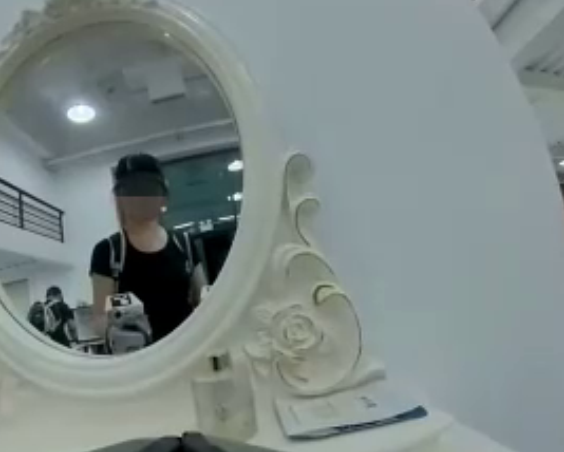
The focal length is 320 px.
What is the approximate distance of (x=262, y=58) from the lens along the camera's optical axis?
49.5cm

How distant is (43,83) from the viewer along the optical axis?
445 mm

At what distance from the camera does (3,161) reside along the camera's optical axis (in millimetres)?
406

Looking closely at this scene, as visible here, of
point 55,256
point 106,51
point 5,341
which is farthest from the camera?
point 106,51

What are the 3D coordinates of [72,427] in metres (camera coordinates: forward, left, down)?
(0.304, 0.263, 0.266)

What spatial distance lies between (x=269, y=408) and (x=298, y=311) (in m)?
0.127

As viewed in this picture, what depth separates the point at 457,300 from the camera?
0.491 metres

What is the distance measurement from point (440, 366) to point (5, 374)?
642 mm

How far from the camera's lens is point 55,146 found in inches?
17.25

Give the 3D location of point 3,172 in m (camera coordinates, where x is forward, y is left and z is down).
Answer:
(0.403, 0.452, -0.111)

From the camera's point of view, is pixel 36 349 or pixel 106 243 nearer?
pixel 36 349

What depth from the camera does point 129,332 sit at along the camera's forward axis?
1.265ft

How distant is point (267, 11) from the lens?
0.529 m

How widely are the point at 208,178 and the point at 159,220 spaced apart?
0.095 meters

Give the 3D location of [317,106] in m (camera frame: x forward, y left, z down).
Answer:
(0.499, -0.059, -0.181)

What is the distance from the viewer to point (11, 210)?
39.4 cm

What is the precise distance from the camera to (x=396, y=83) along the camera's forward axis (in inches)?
21.96

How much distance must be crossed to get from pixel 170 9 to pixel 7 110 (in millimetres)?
333

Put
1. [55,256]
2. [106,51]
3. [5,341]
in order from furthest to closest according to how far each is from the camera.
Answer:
[106,51]
[55,256]
[5,341]

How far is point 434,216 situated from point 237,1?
1.575 feet

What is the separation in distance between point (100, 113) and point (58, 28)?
192 millimetres

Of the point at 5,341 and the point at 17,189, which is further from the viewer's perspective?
the point at 17,189

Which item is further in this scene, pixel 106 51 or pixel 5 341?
pixel 106 51
